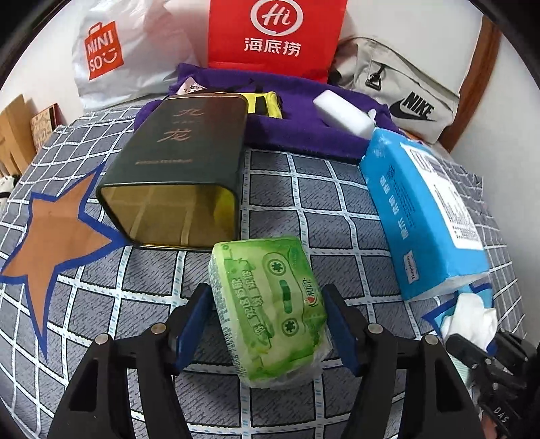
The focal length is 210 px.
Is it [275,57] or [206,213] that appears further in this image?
[275,57]

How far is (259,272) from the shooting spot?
3.91 inches

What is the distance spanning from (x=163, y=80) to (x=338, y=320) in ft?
1.28

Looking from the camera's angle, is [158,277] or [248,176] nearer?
[158,277]

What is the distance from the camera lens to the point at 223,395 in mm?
87

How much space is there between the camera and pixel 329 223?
0.528ft

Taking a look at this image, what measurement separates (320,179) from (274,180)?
0.152 feet

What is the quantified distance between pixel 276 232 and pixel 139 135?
11.6 cm

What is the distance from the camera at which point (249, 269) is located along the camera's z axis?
99 mm

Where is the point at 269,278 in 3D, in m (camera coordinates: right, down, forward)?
(0.001, 0.021, 0.098)

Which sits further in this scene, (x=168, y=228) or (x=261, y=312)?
(x=168, y=228)

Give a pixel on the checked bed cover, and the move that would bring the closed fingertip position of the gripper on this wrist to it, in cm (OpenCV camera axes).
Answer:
[338, 203], offset (6.4, -6.3, 4.6)

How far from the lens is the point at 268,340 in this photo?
8.3 cm

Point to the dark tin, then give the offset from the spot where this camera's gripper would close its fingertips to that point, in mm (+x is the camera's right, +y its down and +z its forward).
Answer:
(176,176), offset (-40, -61, -46)

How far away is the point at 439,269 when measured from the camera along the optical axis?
0.10 metres

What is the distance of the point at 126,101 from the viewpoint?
0.25 meters

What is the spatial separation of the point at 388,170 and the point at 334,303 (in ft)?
0.43

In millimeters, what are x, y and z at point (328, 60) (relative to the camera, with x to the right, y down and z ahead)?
(112, -315, 265)

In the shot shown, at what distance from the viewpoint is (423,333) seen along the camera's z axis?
115 mm
